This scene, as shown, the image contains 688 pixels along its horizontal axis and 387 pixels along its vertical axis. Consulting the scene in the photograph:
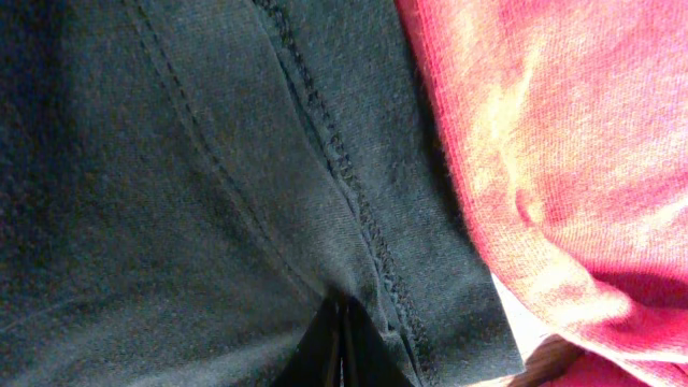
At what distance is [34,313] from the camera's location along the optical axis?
0.276 ft

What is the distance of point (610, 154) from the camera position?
2.90 inches

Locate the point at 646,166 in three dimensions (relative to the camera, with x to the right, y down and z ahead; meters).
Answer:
(0.066, -0.006, 0.074)

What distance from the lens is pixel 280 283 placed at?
85mm

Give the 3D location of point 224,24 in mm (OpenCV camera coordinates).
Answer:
(-22, -32, 65)

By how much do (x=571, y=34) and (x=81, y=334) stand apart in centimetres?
12.9

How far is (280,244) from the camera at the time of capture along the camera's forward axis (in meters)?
0.08

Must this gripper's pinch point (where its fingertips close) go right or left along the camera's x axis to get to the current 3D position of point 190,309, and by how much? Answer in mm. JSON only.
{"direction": "left", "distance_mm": 37}

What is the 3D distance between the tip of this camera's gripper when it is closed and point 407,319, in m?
0.02

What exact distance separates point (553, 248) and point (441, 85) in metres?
0.04

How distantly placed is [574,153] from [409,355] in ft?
0.21

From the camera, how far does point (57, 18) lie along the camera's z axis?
6.4cm

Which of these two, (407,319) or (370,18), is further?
(407,319)

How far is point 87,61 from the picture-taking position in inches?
2.60

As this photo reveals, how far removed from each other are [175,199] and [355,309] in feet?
0.16

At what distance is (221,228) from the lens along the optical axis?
80 mm

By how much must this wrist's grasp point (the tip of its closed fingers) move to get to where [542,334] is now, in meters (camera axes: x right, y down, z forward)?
(0.057, 0.005, 0.002)

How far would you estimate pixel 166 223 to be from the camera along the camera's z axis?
0.257 feet

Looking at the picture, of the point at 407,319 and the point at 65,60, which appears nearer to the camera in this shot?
the point at 65,60

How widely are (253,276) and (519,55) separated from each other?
0.245 feet

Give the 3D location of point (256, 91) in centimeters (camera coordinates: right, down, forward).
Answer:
(-1.7, -2.0, 7.0)

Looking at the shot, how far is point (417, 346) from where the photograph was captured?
0.09m

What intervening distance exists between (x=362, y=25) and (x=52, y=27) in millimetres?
58
